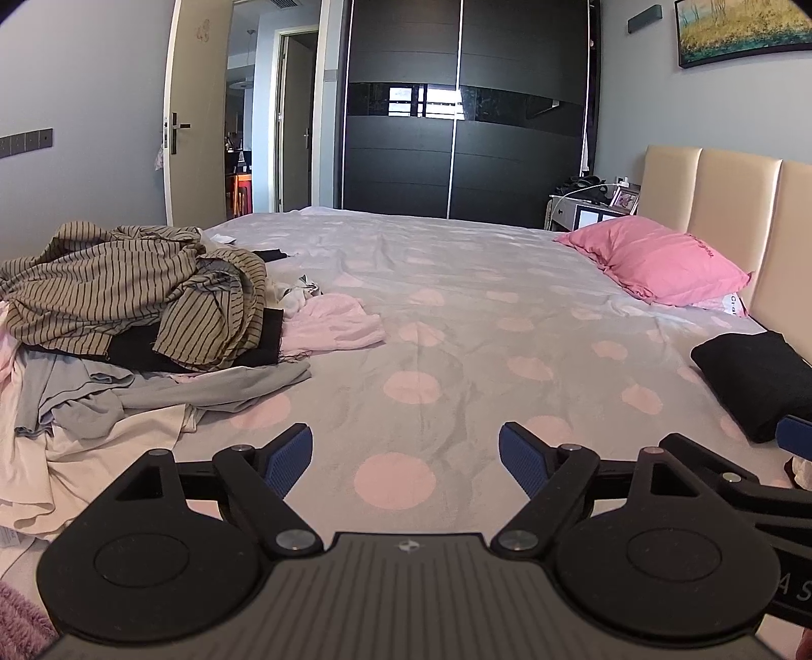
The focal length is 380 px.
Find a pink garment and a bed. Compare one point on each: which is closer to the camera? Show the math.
Pink garment: pixel (339, 325), depth ≈ 54.6 cm
Bed: pixel (458, 314), depth ≈ 68.0 cm
Depths: 54.6 < 68.0
Closer: pink garment
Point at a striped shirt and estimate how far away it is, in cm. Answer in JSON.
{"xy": [126, 288], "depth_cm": 41.3}
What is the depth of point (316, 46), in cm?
307.4
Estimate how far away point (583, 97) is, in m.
2.05
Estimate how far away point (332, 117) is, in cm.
222.2
